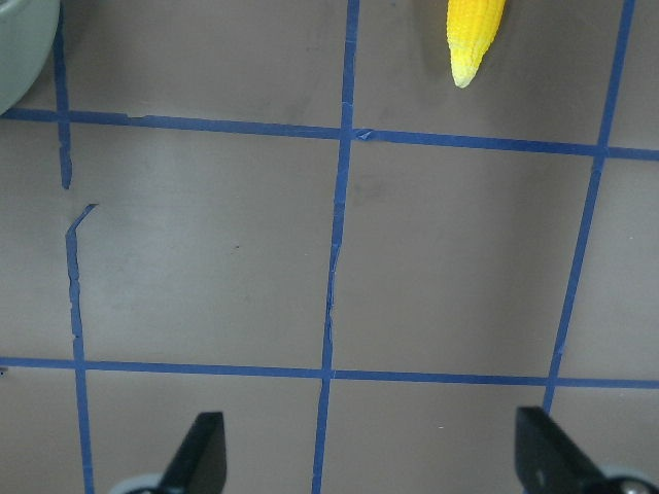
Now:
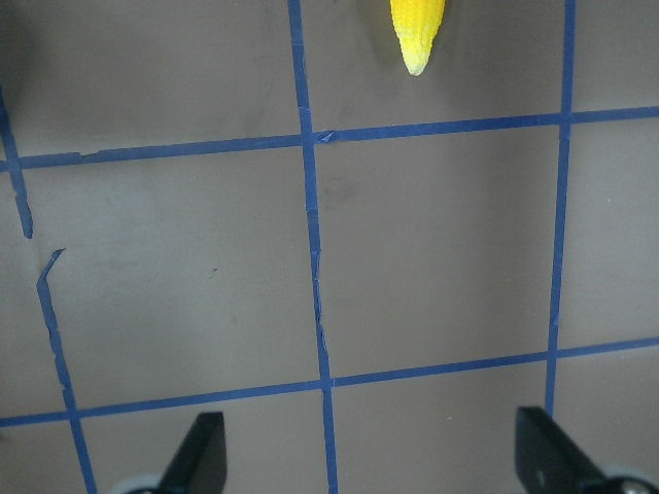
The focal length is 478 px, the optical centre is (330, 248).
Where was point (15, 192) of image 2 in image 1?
[60, 144]
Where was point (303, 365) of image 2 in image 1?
[306, 353]
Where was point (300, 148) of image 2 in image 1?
[337, 142]
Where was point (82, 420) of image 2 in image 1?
[88, 371]
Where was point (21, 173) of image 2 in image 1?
[68, 126]
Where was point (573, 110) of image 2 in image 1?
[609, 144]
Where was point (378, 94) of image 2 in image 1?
[421, 100]
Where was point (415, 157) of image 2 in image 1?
[447, 167]
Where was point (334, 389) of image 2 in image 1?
[333, 381]
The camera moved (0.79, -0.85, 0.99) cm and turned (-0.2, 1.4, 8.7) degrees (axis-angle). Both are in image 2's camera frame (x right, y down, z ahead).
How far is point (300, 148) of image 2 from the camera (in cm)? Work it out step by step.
Match in image 1: (337, 142)
Lens distortion: small
With the camera's turn undone = (337, 142) rotated by (0.2, -1.4, -8.7) degrees = (309, 141)
Parallax in x = 309 - 300 = 9 px, too small to triangulate
Depth by eye: about 41.7 cm
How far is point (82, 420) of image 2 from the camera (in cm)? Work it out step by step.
Match in image 1: (88, 371)
Lens distortion: small
With the camera's turn undone = (88, 371) rotated by (0.2, -1.4, -8.7) degrees = (95, 407)
Parallax in x = 95 - 82 = 13 px
Pixels from centre = 95 - 330 = -235 px
Depth = (focal length * move right - pixels from centre * move ahead) / parallax = (478 * 0.79 - (-235) * 0.99) / 13 = (377.62 - (-232.65)) / 13 = 610.27 / 13 = 46.9 cm
